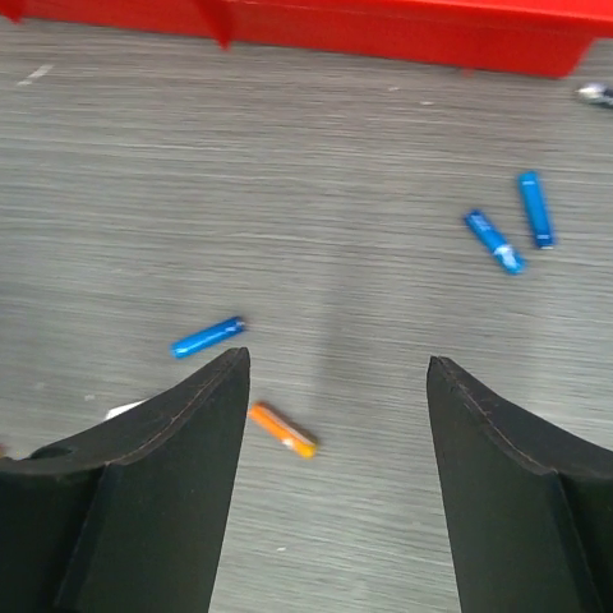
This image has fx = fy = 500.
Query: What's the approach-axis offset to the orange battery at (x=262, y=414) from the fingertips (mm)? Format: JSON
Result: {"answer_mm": 48}
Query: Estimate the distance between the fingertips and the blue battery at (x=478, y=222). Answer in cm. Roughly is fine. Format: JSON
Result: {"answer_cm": 15}
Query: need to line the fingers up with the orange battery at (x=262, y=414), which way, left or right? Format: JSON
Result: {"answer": "left"}
